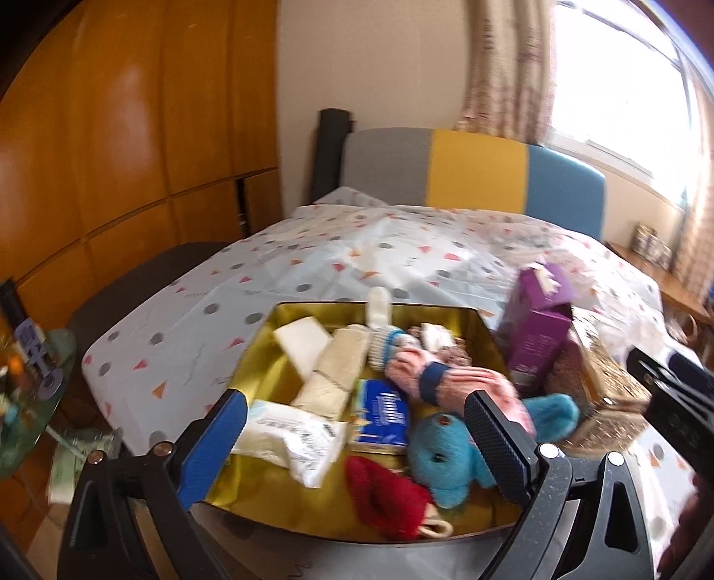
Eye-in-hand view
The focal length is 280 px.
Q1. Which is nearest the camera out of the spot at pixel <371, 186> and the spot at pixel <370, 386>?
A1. Should be the spot at pixel <370, 386>.

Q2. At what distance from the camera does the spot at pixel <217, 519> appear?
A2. It's about 6.8 in away.

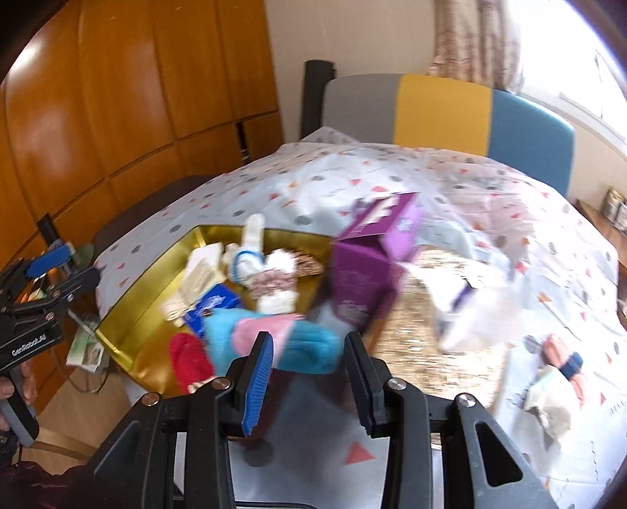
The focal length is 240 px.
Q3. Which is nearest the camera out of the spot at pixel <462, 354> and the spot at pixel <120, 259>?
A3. Should be the spot at pixel <462, 354>.

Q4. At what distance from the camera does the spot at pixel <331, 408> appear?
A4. It's about 8.4 in away.

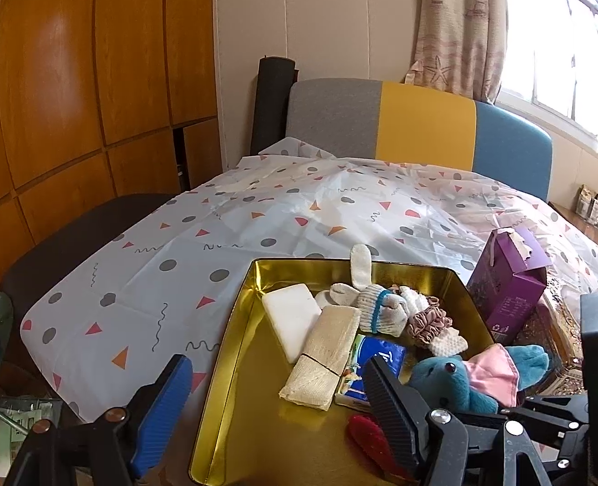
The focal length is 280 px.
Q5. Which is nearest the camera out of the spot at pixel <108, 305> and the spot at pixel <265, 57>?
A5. Should be the spot at pixel <108, 305>.

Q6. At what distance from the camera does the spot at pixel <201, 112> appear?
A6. It's about 51.3 in away.

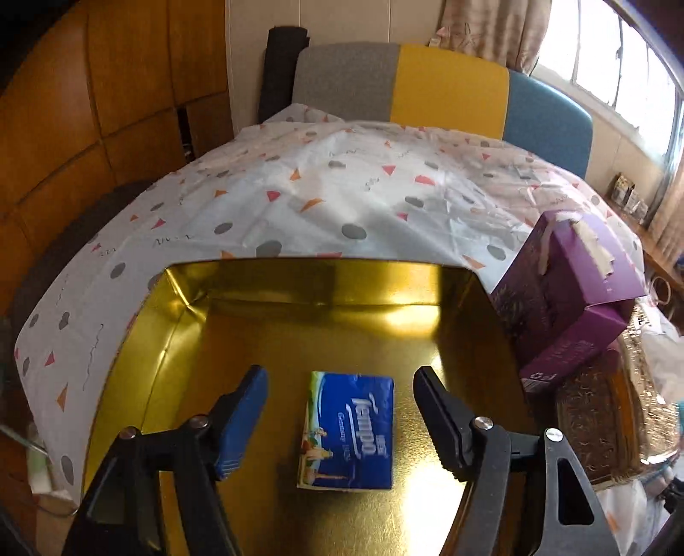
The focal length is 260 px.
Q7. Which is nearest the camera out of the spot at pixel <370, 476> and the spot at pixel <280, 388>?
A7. Should be the spot at pixel <370, 476>.

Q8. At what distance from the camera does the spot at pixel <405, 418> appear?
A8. It's about 6.8 in away.

